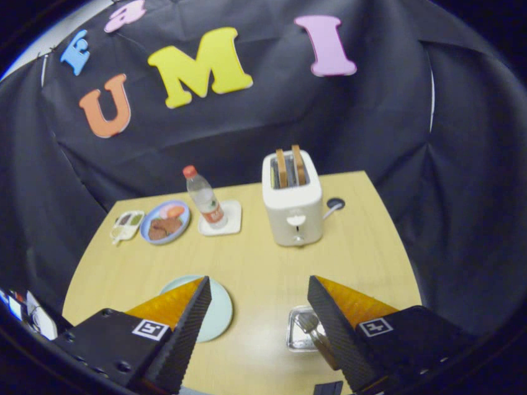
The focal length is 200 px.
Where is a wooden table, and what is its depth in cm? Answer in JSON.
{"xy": [261, 259], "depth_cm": 47.0}
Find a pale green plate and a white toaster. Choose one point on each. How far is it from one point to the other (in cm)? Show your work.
Pale green plate: at (220, 312), depth ≈ 35.8 cm
White toaster: at (292, 206), depth ≈ 37.9 cm
Gap across the image ≈ 30.6 cm
Depth gap = 37.9 - 35.8 = 2.1 cm
Total distance = √(gap across the image² + depth gap²) = √(30.6² + 2.1²) = 30.7 cm
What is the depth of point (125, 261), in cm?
51.4
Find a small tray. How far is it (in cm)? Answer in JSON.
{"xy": [126, 225], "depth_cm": 64.1}
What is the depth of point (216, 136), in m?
0.723
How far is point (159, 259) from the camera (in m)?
0.516
